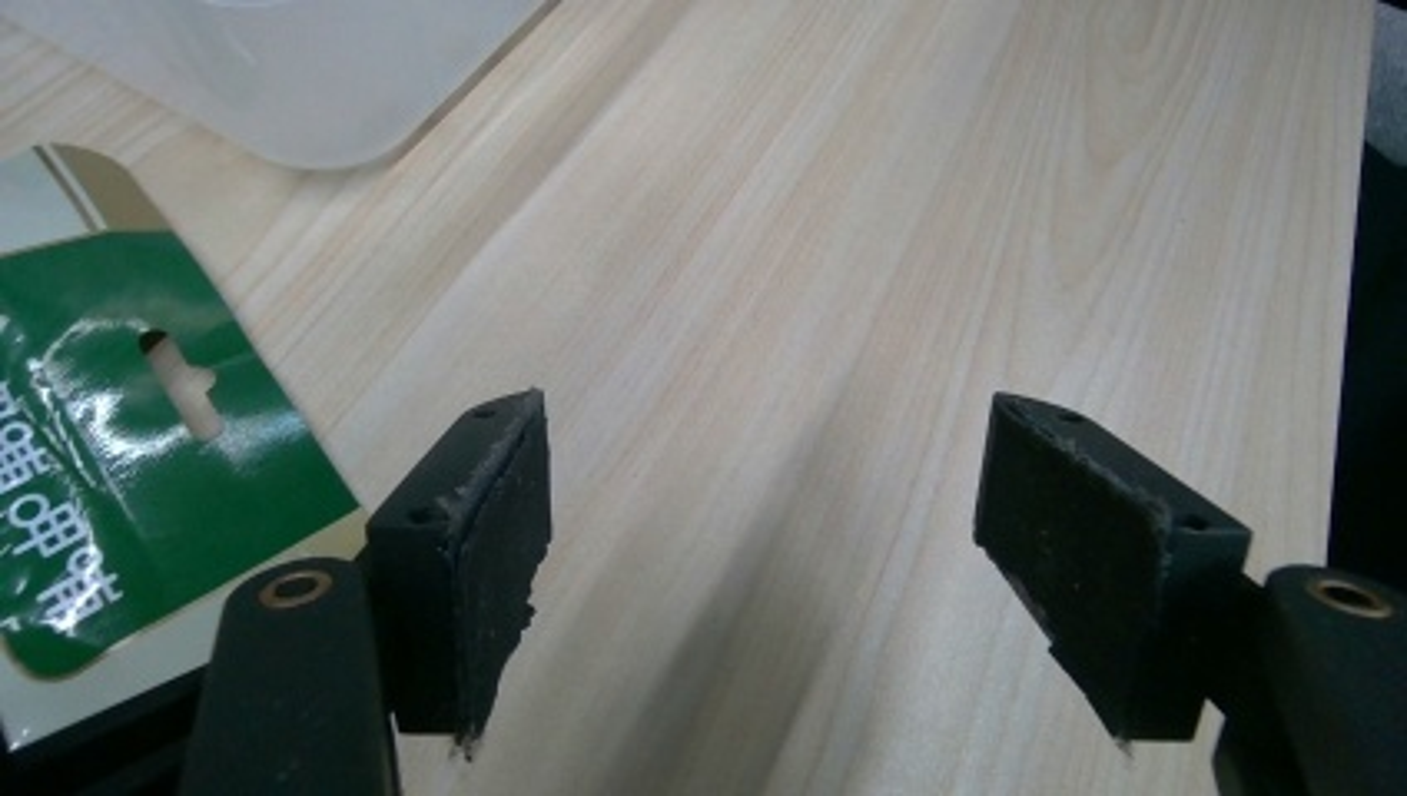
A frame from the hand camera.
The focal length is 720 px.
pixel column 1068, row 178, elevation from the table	0.000 m
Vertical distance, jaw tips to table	0.030 m
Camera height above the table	0.134 m
